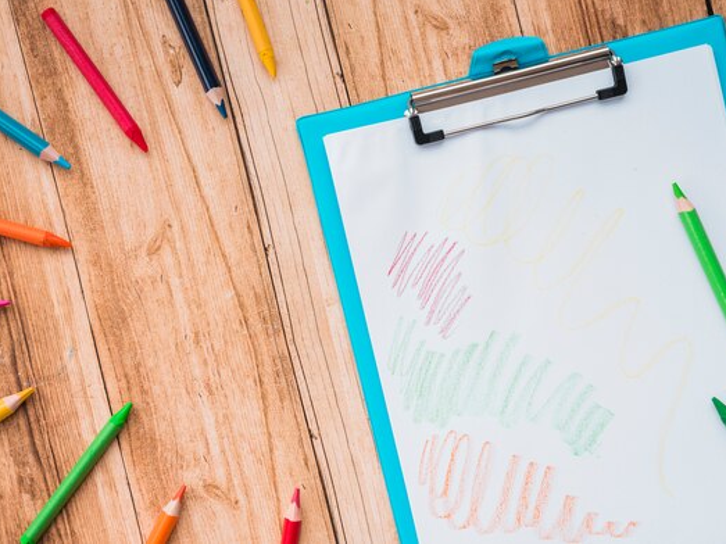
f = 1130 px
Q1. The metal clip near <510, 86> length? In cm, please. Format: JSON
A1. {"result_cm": 11.5}

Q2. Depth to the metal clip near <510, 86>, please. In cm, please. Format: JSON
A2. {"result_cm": 59.1}

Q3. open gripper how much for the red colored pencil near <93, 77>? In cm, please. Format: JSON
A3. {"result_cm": 0.9}

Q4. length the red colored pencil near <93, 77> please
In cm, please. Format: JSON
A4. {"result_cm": 9.3}

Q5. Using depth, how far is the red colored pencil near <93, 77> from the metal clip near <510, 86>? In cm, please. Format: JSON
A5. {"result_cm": 22.3}

